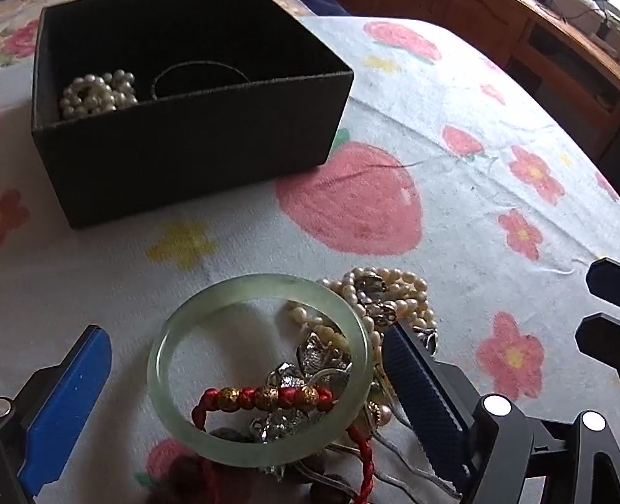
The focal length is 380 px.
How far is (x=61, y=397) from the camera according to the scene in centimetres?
7.1

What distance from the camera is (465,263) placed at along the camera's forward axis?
0.602ft

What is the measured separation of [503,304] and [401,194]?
0.257ft

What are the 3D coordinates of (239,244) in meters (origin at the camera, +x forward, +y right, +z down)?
(0.159, -0.030, -0.003)

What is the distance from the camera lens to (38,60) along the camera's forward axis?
0.12 metres

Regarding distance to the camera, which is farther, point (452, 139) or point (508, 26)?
point (508, 26)

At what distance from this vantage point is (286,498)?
11.0 centimetres

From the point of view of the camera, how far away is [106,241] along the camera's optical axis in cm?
14.4

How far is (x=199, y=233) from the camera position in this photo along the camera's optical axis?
0.16 meters

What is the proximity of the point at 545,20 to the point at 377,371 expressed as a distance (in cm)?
129.6

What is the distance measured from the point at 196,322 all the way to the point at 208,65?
15.9 centimetres

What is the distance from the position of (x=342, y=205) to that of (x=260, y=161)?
1.78 inches

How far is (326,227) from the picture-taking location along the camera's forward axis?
0.572ft

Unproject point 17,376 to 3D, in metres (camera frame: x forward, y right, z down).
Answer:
(0.104, -0.104, 0.049)

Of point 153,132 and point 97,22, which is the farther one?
point 97,22

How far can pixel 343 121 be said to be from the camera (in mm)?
222

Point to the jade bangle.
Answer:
[256,372]

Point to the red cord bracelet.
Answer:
(279,398)

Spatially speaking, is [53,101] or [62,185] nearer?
[62,185]
